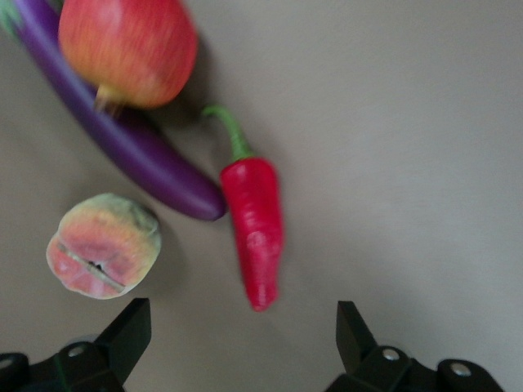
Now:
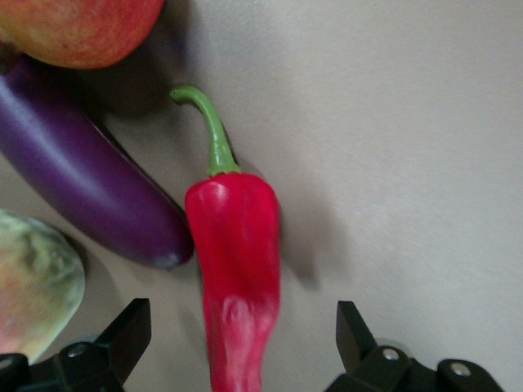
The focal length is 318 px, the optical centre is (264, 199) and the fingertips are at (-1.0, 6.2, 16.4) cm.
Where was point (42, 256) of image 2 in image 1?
[142, 220]
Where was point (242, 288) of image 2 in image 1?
[259, 227]
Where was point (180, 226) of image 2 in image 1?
[217, 194]
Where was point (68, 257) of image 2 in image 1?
[152, 221]
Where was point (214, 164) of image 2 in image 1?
[236, 153]
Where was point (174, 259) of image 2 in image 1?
[215, 214]
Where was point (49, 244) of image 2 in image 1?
[143, 214]
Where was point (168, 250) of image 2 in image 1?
[212, 209]
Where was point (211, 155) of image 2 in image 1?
[233, 148]
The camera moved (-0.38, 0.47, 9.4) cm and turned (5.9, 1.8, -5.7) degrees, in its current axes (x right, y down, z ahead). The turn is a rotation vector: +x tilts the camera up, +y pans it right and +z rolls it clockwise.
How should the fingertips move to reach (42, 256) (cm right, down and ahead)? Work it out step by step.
Match in image 1: (142, 220)
Lens distortion: small
With the camera's turn undone = (142, 220) rotated by (-5.9, -1.8, 5.7) degrees = (126, 241)
Shift in x = 126 - 42 = 84 px
Pixels from centre = 126 - 264 = -138 px
Depth = (focal length · move right - pixels from centre · move ahead) / shift = (318 · (-0.38) - (-138) · 9.4) / 84 = (-120.84 - (-1297.2)) / 84 = 1176.36 / 84 = 14.0 cm
Right of the camera ≈ -9.9 cm
Down from the camera ≈ 2.6 cm
From the fingertips = (right, down, depth) - fingertips = (-9.9, 2.6, 14.0) - (-1.0, 6.2, 16.4) = (-8.9, -3.6, -2.4) cm
Between the fingers? no
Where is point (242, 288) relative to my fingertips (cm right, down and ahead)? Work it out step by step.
Match in image 1: (259, 227)
Lens distortion: small
With the camera's turn undone = (259, 227) rotated by (-5.9, -1.8, 5.7) degrees = (244, 259)
Shift in y = 259 - 288 = -29 px
Pixels from centre = 259 - 199 = 60 px
Depth = (focal length · move down - pixels from centre · move ahead) / shift = (318 · 0.47 - 60 · 9.4) / (-29) = (149.46 - 564) / (-29) = -414.54 / (-29) = 14.3 cm
Right of the camera = (x - centre x) · depth / focal length = (242 - 264) · 14.3 / 318 = -1.0 cm
Down from the camera = (y - centre y) · depth / focal length = (288 - 199) · 14.3 / 318 = 4.0 cm
From the fingertips = (right, down, depth) - fingertips = (-1.0, 4.0, 14.3) - (-1.0, 6.2, 16.4) = (0.0, -2.2, -2.1) cm
Between the fingers? no
